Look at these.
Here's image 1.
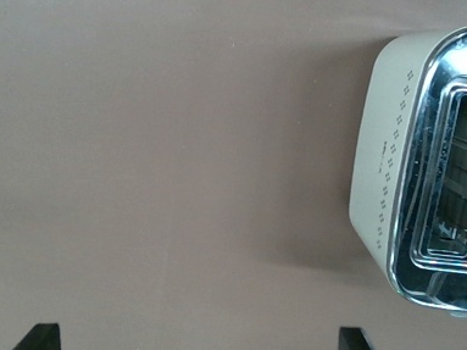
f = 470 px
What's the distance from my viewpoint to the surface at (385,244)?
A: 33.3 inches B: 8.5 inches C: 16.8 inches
C
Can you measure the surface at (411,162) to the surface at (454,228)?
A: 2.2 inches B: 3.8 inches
B
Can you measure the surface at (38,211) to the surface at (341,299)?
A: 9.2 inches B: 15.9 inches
B
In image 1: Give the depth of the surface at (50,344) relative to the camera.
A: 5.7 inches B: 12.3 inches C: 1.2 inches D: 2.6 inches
A
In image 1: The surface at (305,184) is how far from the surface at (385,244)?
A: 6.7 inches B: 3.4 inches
A
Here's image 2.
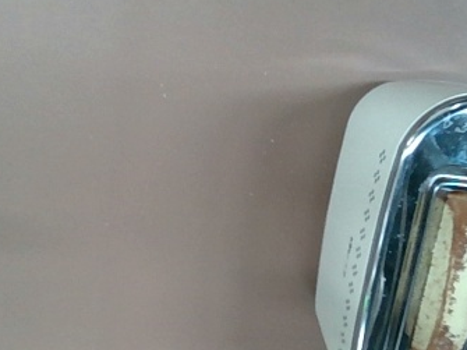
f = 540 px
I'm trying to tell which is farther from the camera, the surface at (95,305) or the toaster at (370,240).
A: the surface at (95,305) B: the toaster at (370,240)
A
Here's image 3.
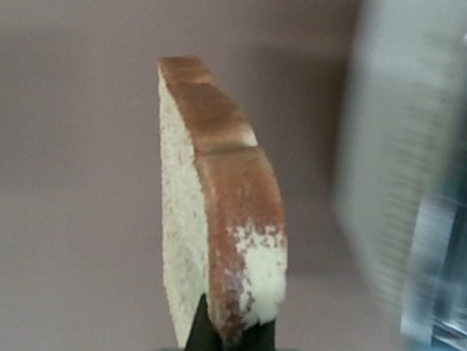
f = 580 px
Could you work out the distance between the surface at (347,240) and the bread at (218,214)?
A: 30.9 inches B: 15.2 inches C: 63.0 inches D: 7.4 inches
B
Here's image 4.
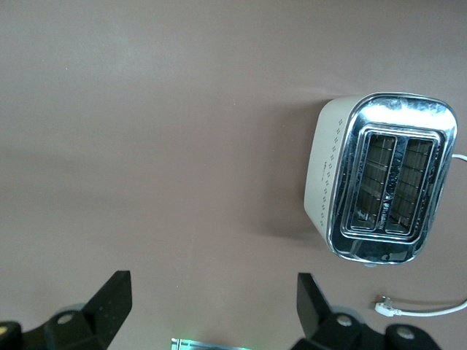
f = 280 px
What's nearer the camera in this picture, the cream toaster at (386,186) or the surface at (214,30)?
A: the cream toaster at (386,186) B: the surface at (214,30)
A
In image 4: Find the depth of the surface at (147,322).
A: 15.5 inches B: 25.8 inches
B
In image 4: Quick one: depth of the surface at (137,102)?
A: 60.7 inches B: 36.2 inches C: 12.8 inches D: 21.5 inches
D
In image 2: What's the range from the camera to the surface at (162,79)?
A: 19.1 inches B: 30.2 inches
A
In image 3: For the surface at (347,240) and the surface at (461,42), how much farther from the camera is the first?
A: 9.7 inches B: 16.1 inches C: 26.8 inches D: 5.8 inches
A
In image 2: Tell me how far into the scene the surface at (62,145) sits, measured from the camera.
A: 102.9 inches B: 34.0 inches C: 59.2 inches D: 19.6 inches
D
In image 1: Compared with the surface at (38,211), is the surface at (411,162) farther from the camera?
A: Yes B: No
B
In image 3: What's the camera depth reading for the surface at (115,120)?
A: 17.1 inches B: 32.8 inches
A
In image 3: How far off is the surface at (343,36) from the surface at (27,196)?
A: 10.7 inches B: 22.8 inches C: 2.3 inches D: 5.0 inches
A
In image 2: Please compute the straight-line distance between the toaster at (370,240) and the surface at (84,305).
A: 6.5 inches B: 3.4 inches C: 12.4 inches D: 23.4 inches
C
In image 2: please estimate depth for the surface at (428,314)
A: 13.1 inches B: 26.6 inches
A
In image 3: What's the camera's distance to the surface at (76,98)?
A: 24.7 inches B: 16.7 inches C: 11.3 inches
B
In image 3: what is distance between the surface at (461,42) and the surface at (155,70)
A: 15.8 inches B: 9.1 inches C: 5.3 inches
B
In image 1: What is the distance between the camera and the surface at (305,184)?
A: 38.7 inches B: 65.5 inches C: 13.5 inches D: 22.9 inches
D
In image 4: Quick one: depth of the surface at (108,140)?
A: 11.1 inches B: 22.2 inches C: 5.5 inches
B
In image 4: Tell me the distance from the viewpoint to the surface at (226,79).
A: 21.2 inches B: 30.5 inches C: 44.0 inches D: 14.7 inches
A
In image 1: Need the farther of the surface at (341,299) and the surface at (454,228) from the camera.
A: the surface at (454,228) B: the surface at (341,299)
B
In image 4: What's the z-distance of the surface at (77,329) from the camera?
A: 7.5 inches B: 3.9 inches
B
